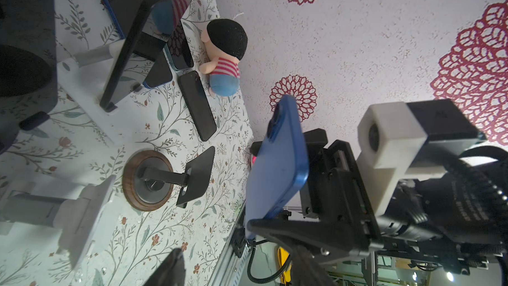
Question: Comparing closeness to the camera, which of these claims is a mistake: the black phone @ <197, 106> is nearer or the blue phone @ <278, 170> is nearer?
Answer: the black phone is nearer

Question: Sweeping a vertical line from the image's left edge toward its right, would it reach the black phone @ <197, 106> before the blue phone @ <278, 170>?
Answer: yes

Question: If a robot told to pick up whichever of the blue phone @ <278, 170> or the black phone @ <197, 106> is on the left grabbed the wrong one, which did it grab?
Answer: the blue phone

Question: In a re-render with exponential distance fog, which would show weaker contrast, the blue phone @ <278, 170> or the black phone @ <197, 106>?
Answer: the black phone

